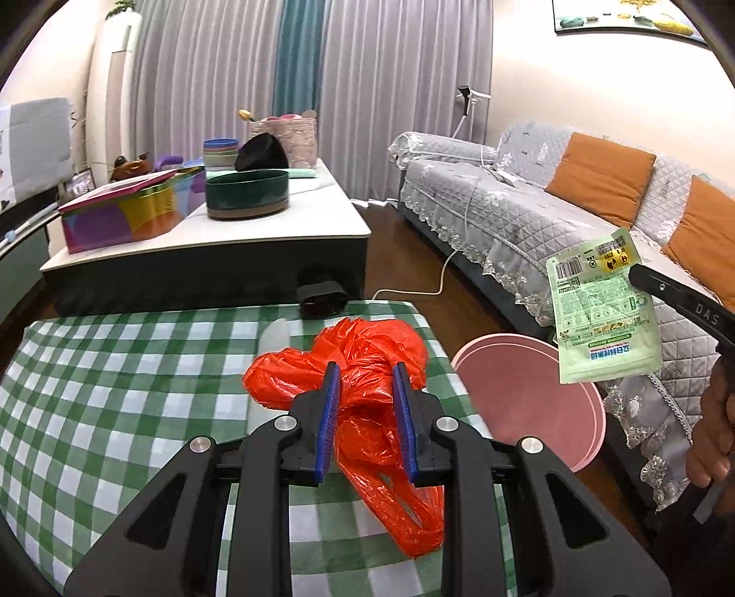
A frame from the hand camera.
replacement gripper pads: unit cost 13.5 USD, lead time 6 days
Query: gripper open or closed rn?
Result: Partly open, jaws around something
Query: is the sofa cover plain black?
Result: No, it's light grey and quilted
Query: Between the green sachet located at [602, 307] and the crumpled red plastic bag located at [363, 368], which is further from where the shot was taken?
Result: green sachet
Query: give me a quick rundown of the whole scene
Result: Living room seen from a gripper holding a crumpled red plastic bag over a green-and-white checked cloth. A quilted grey sofa with orange cushions is on the right, with a pink bin in front of it and a second tool holding up a green packet. Behind the cloth is a white-topped surface with bowls and a colorful box, and grey curtains at the back.
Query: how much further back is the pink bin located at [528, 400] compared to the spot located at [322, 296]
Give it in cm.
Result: 7.8
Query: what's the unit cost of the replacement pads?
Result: 13.5 USD
